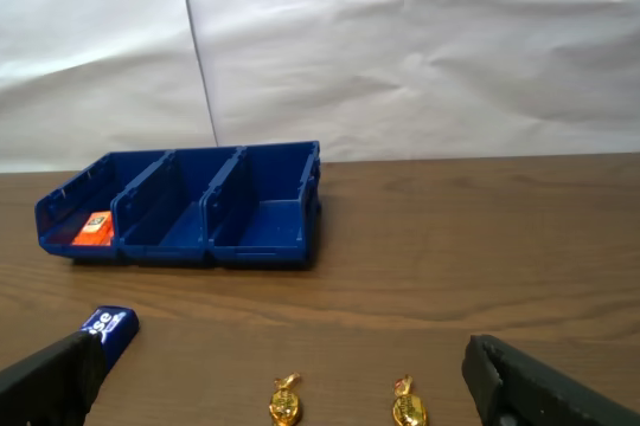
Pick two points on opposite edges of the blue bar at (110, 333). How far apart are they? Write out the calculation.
Actual size ~ 3.9 cm
Opposite edges: (89, 319), (127, 346)
Size in the image = sqrt((127 - 89)**2 + (346 - 319)**2) = 47 px
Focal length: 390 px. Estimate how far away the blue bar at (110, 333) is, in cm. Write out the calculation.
Depth = focal length * actual size / size in the image = 390 * 3.9 / 47 = 32.4 cm
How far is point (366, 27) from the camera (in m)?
0.504
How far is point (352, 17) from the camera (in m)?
0.501
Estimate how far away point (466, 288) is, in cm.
34.5
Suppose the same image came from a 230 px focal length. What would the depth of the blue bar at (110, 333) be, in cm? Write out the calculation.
Depth = focal length * actual size / size in the image = 230 * 3.9 / 47 = 19.1 cm
